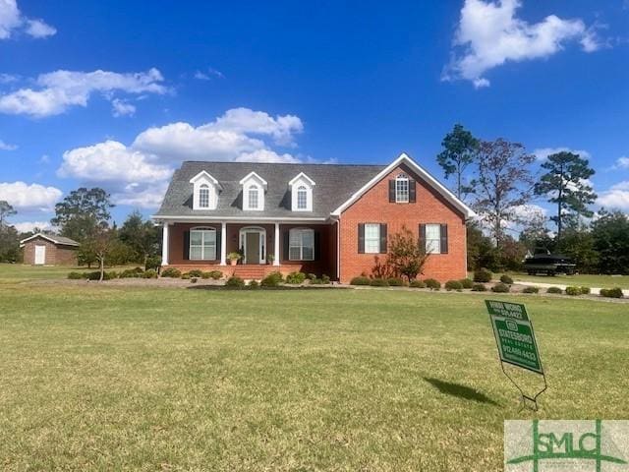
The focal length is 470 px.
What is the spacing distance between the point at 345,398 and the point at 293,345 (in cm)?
292

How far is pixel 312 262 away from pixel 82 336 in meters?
19.6

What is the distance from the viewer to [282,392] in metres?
5.65

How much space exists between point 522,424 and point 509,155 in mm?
40932

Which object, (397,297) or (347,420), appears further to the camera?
(397,297)

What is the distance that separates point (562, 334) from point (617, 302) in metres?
9.99

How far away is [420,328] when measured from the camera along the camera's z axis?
1061 cm

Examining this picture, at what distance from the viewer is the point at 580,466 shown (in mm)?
3979

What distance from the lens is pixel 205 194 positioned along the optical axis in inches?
1112

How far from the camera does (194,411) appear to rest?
499 centimetres

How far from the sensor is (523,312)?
208 inches

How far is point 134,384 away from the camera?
5879mm

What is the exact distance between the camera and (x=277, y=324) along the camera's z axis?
34.9 feet

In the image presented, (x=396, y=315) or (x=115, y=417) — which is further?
(x=396, y=315)

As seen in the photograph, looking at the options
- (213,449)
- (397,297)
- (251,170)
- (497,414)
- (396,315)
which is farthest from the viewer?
(251,170)

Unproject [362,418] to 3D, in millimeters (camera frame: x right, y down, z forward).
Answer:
(495, 1893, 4852)

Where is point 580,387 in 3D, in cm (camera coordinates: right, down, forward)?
(347, 198, 609)

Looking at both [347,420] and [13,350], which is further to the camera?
[13,350]

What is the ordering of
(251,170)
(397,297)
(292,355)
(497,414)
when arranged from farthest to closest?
(251,170) > (397,297) > (292,355) > (497,414)

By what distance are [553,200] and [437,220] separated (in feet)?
121

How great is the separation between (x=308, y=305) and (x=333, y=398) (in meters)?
9.33

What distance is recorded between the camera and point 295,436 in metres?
4.39

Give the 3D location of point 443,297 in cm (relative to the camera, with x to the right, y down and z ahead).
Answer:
(510, 242, 1844)
